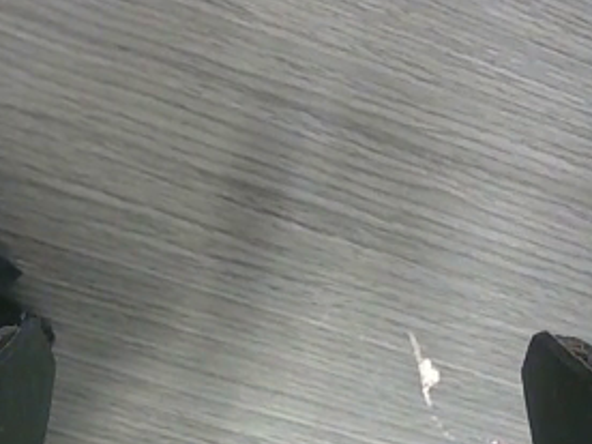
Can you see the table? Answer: yes
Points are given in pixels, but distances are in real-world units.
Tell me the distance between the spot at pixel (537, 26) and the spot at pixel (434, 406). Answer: 0.114 m
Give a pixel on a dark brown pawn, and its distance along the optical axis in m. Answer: This photo doesn't show any dark brown pawn.
